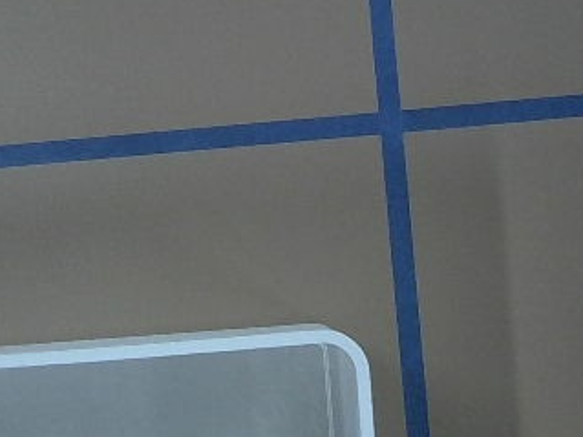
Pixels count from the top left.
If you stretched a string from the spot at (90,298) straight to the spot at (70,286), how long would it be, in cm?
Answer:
1.1 centimetres
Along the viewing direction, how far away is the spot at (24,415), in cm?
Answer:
38.4 centimetres
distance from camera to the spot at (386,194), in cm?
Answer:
37.6 centimetres
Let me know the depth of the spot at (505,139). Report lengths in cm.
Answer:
37.4 centimetres
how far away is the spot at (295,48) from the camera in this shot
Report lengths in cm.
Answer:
38.0 centimetres
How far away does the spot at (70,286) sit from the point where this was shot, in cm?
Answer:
38.4 centimetres
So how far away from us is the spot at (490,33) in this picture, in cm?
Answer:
37.5 centimetres
